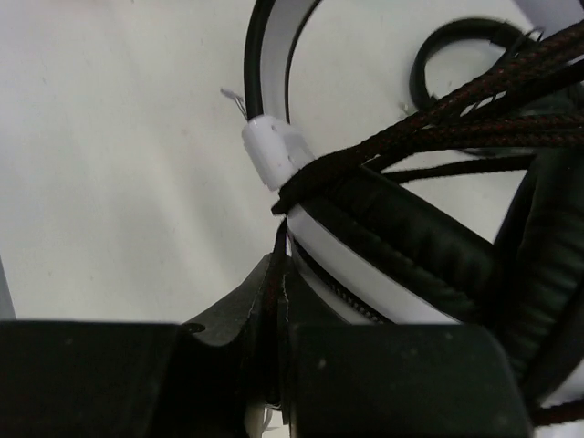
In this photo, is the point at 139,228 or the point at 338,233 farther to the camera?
the point at 139,228

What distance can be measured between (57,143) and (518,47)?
528 millimetres

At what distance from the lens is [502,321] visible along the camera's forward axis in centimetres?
9.5

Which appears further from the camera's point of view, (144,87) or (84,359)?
(144,87)

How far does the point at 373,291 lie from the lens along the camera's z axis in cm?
10.3

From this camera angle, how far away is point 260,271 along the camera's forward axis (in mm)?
121

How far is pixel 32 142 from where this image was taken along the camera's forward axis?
0.354 metres

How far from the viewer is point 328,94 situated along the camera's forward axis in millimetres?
405

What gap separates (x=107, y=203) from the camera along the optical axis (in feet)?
1.135

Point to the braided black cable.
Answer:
(439, 119)

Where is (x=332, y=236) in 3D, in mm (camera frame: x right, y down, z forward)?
(12, 4, 109)

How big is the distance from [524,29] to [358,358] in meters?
0.587

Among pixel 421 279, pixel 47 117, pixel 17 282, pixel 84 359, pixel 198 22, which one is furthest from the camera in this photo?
pixel 198 22

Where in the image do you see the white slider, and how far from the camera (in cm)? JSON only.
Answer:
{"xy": [274, 151], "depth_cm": 13.3}

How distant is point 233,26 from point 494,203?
1.181 feet

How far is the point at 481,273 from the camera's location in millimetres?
99

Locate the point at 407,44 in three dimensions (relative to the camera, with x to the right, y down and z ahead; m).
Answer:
(0.142, -0.222, 0.437)

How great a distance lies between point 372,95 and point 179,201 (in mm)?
247

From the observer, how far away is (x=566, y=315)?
0.289 feet
